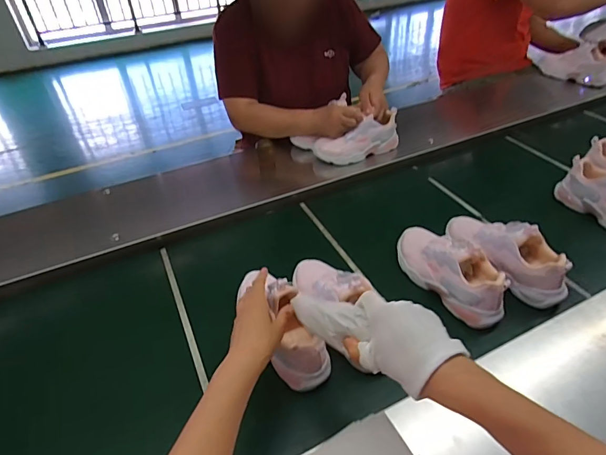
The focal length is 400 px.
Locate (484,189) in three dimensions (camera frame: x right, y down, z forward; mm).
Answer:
(482, -101, 1064)

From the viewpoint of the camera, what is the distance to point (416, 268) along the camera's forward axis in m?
0.712

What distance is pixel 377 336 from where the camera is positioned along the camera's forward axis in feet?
1.306

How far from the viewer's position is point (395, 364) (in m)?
0.382

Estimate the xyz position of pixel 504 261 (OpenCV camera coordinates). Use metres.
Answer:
(0.340, 0.057, 0.676)

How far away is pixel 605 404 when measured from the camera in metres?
0.525

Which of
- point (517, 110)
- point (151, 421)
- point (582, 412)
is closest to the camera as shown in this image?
point (582, 412)

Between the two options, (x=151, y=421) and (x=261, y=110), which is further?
(x=261, y=110)

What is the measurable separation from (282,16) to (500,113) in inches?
39.26

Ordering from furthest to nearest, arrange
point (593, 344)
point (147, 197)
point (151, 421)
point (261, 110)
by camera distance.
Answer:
point (147, 197) → point (261, 110) → point (151, 421) → point (593, 344)

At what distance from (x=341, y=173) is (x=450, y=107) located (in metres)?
0.932

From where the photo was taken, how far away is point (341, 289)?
58.2cm

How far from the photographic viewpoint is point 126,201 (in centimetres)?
187.4

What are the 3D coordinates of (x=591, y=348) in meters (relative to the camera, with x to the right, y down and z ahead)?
(0.415, 0.174, 0.576)

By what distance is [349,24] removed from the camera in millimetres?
1044

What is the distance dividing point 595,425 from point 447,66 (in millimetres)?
1445

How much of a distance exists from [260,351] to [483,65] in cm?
155.1

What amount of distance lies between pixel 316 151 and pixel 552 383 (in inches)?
26.04

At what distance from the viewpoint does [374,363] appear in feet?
1.311

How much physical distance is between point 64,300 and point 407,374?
705 mm

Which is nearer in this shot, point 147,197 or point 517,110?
point 517,110

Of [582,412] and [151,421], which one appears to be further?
[151,421]

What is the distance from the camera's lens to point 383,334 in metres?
0.392
